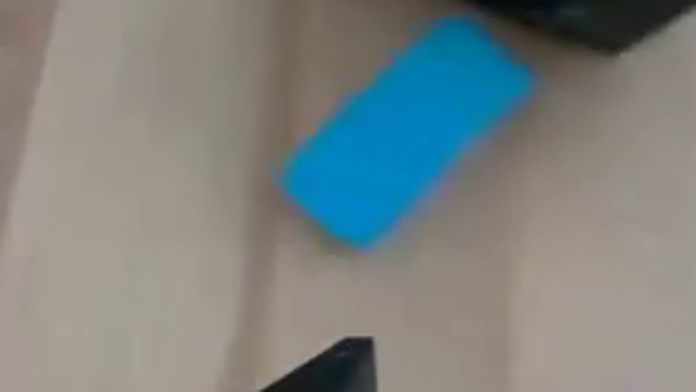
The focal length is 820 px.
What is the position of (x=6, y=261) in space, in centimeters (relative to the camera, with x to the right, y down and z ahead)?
(-5.9, 1.2, 15.5)

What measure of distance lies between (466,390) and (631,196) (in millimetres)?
56

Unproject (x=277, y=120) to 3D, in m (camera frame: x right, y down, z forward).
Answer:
(-0.013, -0.015, 0.169)

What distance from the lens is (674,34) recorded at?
0.186 m

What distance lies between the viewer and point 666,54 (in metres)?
0.184

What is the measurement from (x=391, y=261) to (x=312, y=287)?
16 mm

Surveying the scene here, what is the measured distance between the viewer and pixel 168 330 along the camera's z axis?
0.501ft

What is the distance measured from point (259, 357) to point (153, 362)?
18mm

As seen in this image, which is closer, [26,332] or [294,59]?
[26,332]

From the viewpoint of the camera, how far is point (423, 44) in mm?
174

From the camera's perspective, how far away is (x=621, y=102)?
0.584 feet

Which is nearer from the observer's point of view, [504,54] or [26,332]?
[26,332]

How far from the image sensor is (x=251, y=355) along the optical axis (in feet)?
0.499

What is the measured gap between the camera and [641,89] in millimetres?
180

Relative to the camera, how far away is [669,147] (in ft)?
0.574

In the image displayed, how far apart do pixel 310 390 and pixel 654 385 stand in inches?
3.75

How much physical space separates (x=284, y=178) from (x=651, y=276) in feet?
0.255

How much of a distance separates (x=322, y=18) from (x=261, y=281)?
0.192 ft

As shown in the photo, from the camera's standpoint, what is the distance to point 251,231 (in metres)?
0.160

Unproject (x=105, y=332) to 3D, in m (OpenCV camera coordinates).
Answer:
(-0.042, 0.024, 0.152)
